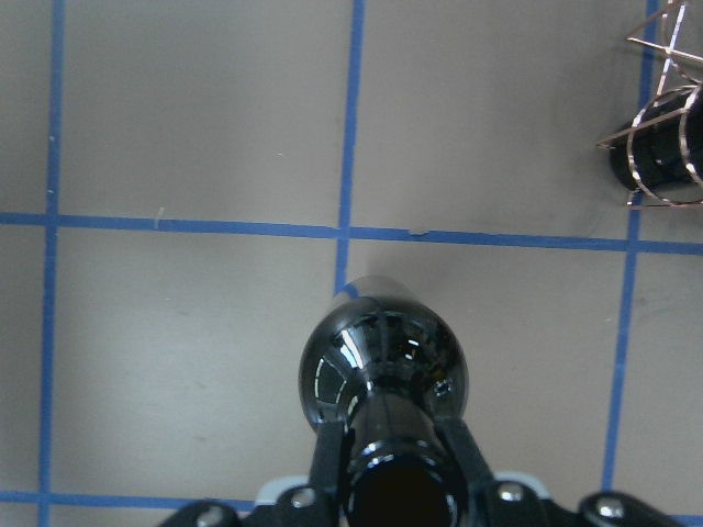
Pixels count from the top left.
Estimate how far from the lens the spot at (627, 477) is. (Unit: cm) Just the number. 44.1
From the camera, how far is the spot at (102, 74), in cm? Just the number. 41.1
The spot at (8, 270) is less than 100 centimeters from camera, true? Yes
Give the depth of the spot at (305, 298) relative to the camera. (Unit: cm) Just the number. 42.6
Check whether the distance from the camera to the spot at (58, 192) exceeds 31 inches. No
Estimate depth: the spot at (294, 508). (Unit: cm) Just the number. 10.8
